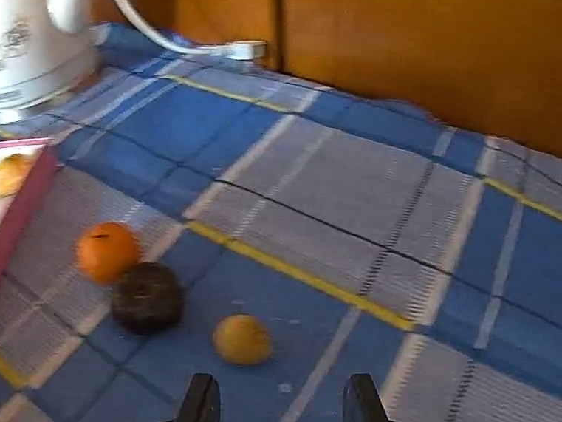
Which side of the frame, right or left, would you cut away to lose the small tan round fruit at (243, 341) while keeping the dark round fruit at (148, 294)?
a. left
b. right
b
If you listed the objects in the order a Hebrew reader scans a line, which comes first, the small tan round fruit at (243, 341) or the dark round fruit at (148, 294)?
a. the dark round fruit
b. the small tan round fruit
b
